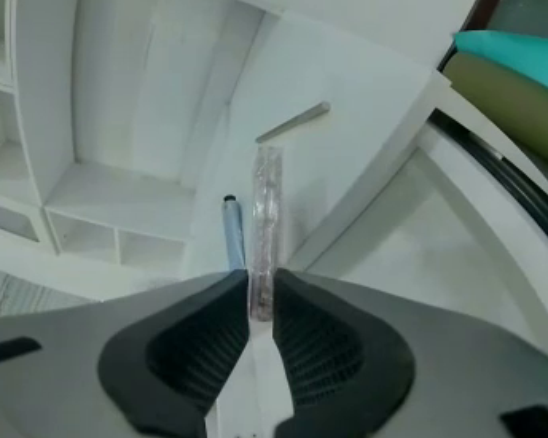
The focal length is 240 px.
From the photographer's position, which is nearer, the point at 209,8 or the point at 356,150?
the point at 356,150

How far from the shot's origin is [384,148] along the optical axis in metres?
0.12

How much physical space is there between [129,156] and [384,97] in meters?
0.89

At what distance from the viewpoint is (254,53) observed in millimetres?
468

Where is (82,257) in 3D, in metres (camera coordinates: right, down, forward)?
(-0.732, 0.190, 0.806)

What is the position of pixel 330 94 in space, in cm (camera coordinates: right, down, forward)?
(4.5, -9.3, 16.5)

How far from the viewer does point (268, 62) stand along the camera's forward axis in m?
0.34

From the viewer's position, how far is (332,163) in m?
0.16

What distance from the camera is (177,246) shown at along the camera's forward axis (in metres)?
1.01

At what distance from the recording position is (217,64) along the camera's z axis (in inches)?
21.60

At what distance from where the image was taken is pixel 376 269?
0.28m

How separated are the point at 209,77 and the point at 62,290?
2186 mm

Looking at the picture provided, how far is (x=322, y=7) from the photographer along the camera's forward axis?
18.54 inches

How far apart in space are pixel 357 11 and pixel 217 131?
544 mm

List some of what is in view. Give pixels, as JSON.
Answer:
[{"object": "packet", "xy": [268, 204]}]

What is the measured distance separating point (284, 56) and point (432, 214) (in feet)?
0.86

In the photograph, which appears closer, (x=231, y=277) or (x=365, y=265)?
(x=231, y=277)

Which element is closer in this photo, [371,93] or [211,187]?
[371,93]
